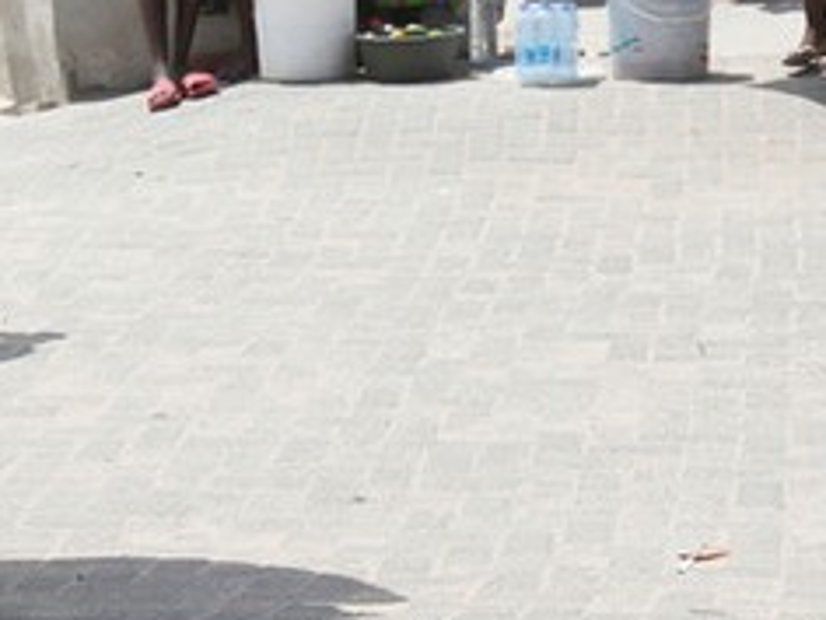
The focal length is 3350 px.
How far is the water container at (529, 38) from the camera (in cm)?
1143.0
